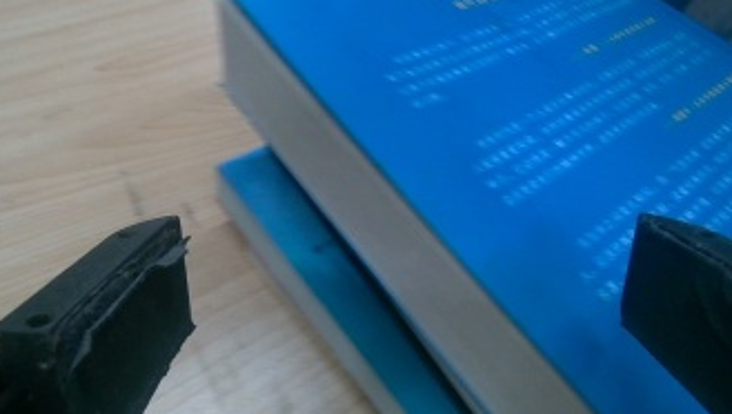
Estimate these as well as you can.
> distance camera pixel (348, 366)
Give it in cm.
18.2 cm
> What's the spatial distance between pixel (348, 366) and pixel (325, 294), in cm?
2.9 cm
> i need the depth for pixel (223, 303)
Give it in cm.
20.8 cm
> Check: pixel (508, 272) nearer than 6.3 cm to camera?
no
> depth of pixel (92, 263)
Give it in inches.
2.8 in
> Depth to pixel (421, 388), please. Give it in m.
0.163 m
